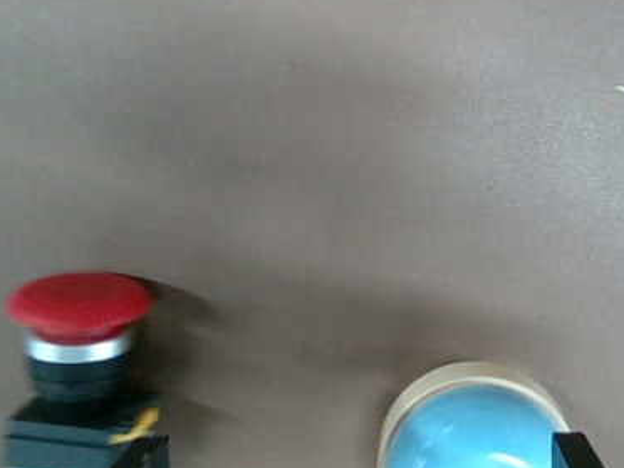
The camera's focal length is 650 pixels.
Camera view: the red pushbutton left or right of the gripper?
Left.
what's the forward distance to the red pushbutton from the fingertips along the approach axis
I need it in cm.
2.7 cm.
